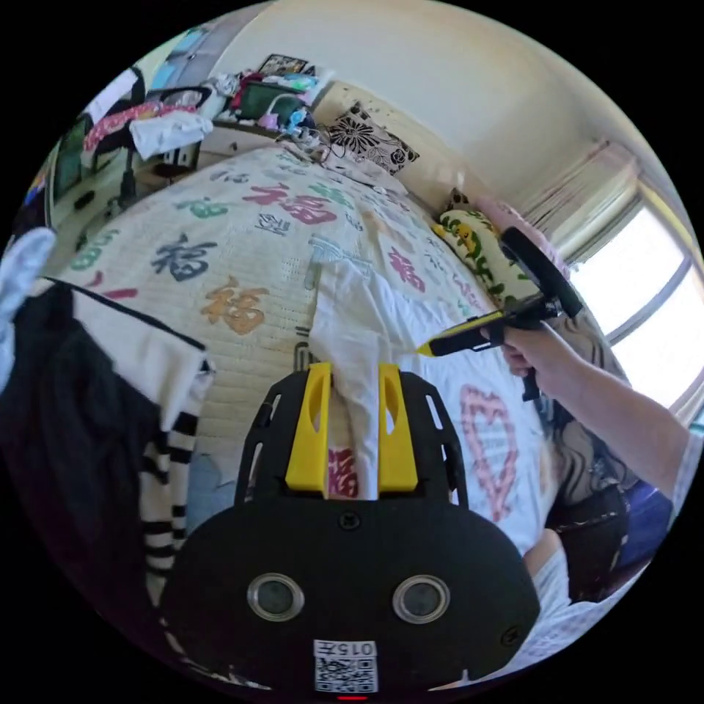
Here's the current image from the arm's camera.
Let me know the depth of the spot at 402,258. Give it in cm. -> 50.4 centimeters
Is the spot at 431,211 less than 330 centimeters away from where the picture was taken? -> yes
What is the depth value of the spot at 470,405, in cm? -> 34.8 centimeters
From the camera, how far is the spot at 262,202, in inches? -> 12.9 inches
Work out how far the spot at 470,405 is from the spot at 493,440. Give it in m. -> 0.100 meters
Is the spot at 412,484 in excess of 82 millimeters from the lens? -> no
